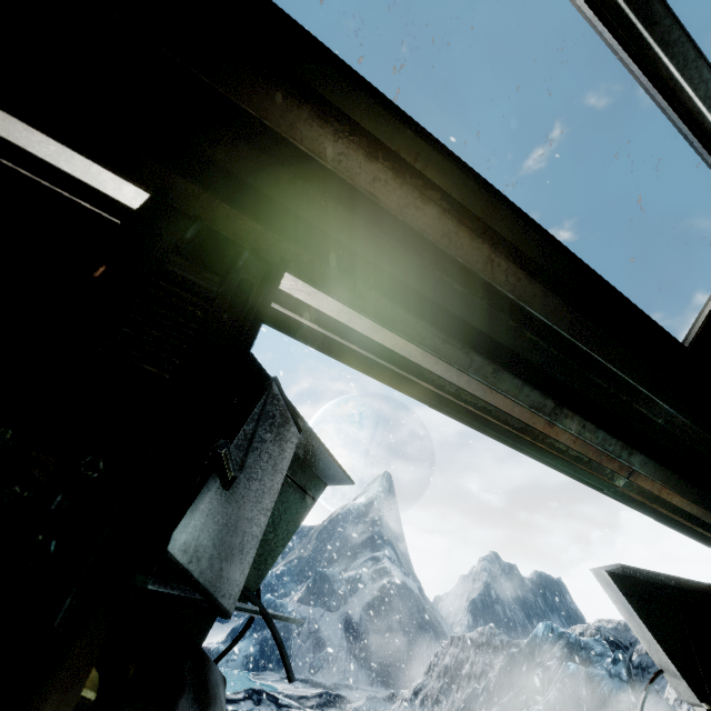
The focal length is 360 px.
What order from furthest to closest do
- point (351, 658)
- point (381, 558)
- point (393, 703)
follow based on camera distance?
point (381, 558), point (351, 658), point (393, 703)

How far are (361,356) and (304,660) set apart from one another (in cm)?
4564

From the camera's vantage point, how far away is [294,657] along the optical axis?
3531 centimetres

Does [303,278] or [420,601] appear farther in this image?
[420,601]

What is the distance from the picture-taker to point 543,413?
1.31 meters

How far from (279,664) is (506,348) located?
1750 inches

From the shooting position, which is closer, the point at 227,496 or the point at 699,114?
the point at 227,496

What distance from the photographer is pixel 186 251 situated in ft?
2.43

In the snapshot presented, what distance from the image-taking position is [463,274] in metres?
1.11

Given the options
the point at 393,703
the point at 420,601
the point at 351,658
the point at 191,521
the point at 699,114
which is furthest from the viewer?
the point at 420,601

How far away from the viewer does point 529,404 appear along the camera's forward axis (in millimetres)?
1287

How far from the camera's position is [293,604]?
139ft

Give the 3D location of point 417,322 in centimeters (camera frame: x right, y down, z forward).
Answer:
(19, -10, 110)

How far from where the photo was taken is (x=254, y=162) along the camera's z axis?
2.93 ft

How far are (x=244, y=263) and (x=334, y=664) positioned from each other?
4555cm

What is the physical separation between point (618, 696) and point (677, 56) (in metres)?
18.5

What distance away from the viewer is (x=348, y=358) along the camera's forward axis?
3.65 ft

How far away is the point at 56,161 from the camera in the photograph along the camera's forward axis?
0.79 metres

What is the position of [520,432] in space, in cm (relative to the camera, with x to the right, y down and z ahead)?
(60, 28, 130)

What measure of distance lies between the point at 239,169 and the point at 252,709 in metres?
16.6

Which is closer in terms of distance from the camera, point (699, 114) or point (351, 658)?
point (699, 114)

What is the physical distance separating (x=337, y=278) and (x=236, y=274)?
31 centimetres

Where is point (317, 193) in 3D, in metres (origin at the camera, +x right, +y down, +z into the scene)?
(-0.10, -0.43, 0.95)
